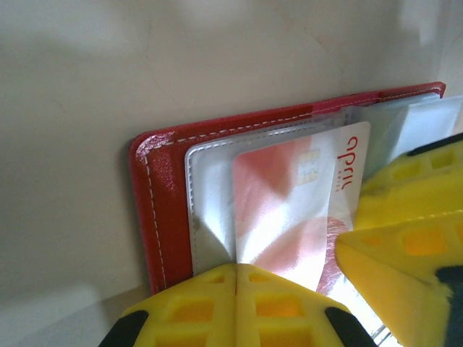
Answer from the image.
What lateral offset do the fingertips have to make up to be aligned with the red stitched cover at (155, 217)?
Approximately 2.0 cm to the left.
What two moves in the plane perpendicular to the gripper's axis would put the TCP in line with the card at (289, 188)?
Move the gripper 1.7 cm to the right and 2.8 cm up.
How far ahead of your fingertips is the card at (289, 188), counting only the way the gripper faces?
About 1.1 cm.
